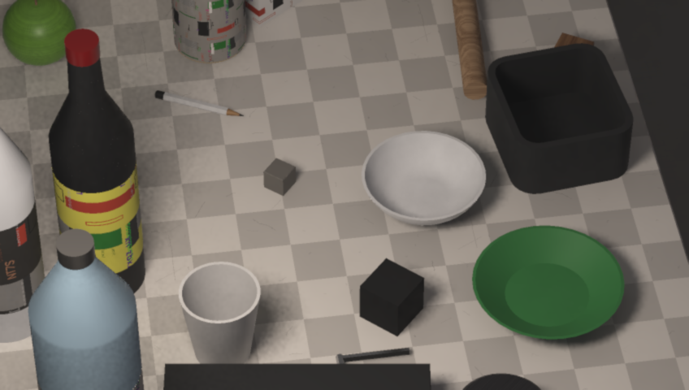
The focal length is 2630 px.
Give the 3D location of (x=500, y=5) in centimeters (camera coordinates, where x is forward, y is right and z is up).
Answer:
(273.8, 16.2, 19.7)

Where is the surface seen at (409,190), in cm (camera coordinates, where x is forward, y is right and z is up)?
(255.0, 6.3, 0.4)

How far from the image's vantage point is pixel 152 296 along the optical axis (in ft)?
8.078

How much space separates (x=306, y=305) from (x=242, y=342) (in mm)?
104

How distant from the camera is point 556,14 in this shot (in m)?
2.728

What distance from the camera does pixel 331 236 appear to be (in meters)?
2.514

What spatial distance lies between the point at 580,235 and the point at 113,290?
1.803ft

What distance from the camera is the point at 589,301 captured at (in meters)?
2.452

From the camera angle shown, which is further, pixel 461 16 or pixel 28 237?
pixel 461 16

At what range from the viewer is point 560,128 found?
2609 mm

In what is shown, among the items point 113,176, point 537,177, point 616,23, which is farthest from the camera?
point 616,23

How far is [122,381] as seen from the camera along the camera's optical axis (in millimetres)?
2164

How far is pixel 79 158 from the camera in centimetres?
231.9

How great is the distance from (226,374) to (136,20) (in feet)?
1.694

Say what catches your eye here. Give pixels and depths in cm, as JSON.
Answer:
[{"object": "pencil", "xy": [195, 103], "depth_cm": 262.8}, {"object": "bin", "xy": [558, 118], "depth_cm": 261.9}]

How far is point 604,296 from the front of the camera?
2.445 m

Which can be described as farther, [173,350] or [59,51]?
[59,51]

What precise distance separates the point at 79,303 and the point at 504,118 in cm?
59.5
